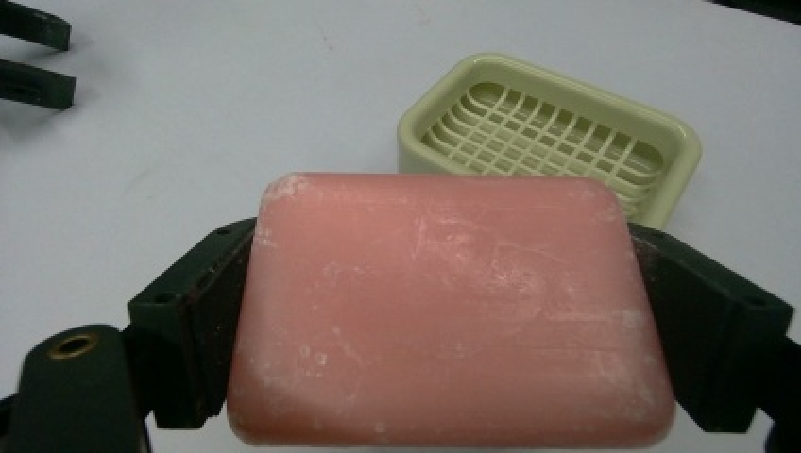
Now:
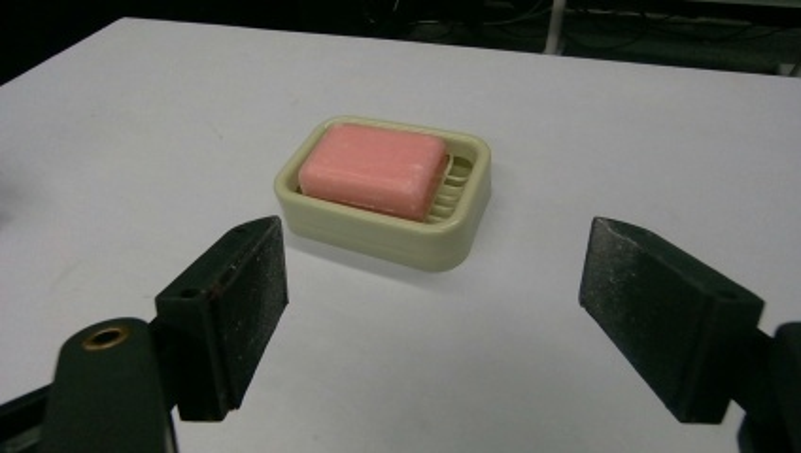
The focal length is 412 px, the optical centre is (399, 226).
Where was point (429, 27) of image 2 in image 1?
out of view
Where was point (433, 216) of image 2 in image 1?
hidden
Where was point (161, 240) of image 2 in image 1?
[247, 161]
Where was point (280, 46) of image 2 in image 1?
out of view
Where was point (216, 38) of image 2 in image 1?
out of view
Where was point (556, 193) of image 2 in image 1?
[766, 223]
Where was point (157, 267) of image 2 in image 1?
[239, 193]
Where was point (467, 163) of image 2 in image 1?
[655, 154]
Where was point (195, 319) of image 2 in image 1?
on the gripper
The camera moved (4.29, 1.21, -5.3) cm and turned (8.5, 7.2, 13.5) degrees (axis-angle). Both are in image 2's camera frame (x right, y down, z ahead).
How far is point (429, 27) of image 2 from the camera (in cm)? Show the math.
In image 1: out of view, so can't triangulate
Depth by eye ≈ 185.5 cm
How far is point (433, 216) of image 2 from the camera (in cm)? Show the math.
In image 1: hidden, so can't triangulate
Depth by eye ≈ 23.7 cm
